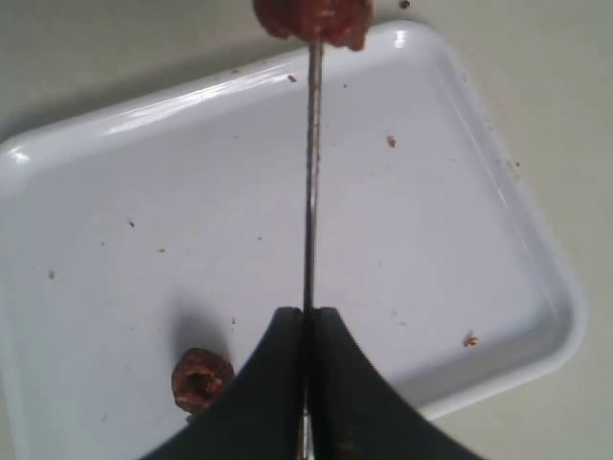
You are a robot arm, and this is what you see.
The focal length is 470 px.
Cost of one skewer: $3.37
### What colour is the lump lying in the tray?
Dark reddish-brown.

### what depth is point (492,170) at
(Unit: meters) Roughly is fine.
0.24 m

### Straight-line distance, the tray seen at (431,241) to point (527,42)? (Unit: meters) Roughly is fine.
0.13 m

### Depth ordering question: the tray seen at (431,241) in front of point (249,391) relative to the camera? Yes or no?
No

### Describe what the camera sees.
A pale, shallow tray with rounded corners sits on a light surface, with small reddish-brown crumbs scattered in and around it. A dark reddish-brown lump lies in the tray, and a thin metal rod runs down the middle of the view with a similar reddish piece at its upper end. A dark, blurry shape is at the bottom edge.

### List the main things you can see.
Tray, thin metal rod, reddish-brown pieces, crumbs, dark shape at the bottom edge.

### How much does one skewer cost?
One skewer costs $3.37.

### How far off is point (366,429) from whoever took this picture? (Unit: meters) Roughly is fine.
0.07 m

